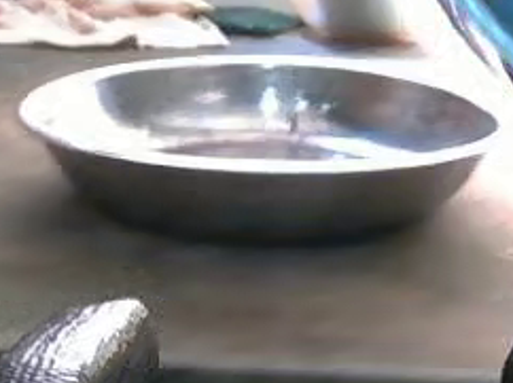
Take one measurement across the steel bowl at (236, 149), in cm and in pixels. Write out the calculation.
Physical size ≈ 12.7 cm
Edges: (49, 149), (484, 149)
Apparent size = 484 - 49 = 435 px
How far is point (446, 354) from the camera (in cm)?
20.1
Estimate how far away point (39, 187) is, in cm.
31.0
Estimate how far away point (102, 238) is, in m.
0.264
